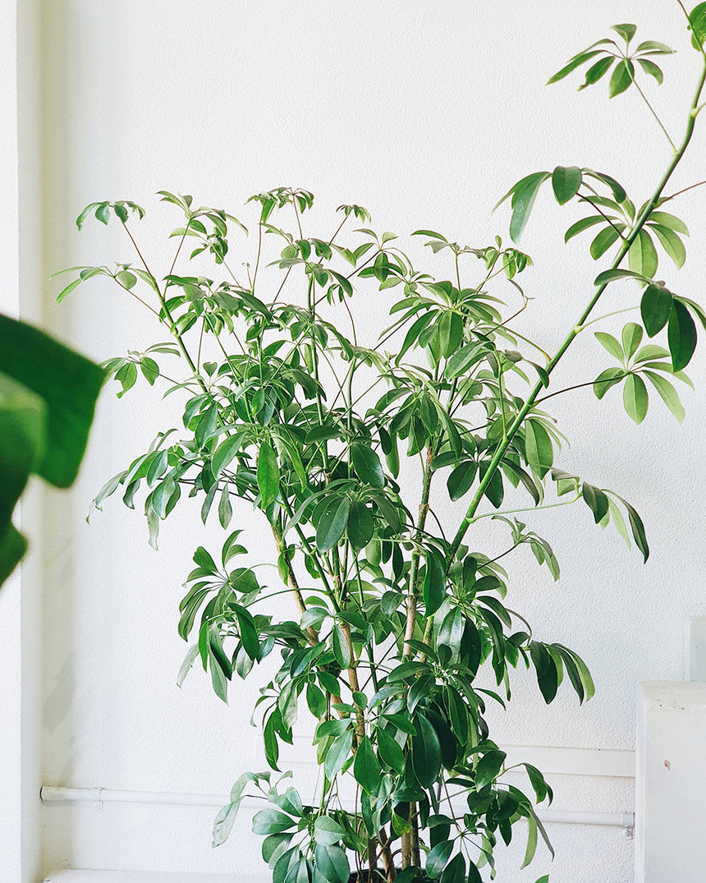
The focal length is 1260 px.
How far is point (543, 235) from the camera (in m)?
3.260
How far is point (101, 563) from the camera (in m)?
3.477
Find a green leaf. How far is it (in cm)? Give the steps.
Pixel: (425, 752)
Opposite edges: (422, 715), (428, 787)
Size in pixels = √((428 − 422)² + (787 − 715)²) = 72 px
True size ≈ 13.2 cm
Distance from the camera = focal length × true size / size in pixels = 1260 × 13.2 / 72 = 231.0 cm
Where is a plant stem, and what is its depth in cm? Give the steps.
Pixel: (416, 556)
Opposite edges: (406, 657), (431, 445)
Size in pixels = √((431 − 406)² + (657 − 445)²) = 213 px
True size ≈ 43.9 cm
Distance from the camera = focal length × true size / size in pixels = 1260 × 43.9 / 213 = 259.7 cm
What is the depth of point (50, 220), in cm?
345.9
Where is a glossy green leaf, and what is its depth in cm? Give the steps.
Pixel: (524, 202)
Opposite edges: (511, 238), (536, 172)
Size in pixels = √((536 − 511)² + (238 − 172)²) = 71 px
True size ≈ 11.0 cm
Distance from the camera = focal length × true size / size in pixels = 1260 × 11.0 / 71 = 195.2 cm
